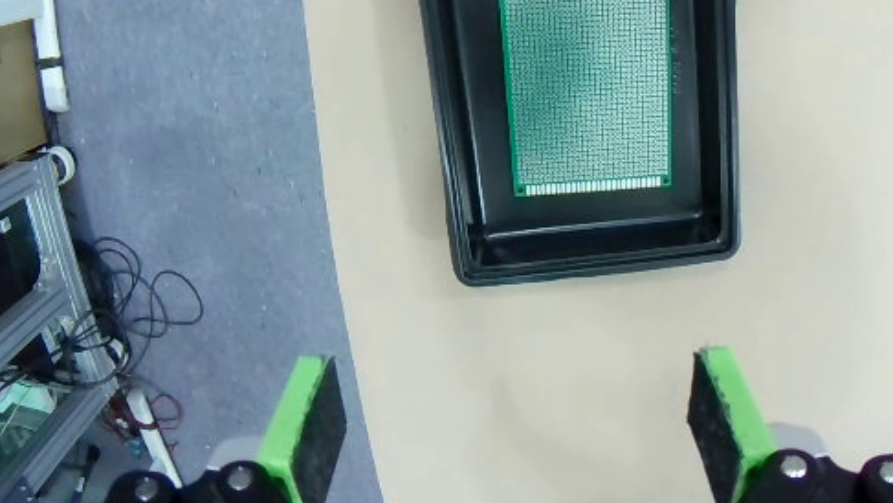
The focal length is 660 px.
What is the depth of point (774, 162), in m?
0.326
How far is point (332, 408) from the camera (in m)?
0.136
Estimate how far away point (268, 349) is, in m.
1.399
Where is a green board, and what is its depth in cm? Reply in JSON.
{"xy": [587, 70], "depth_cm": 31.1}
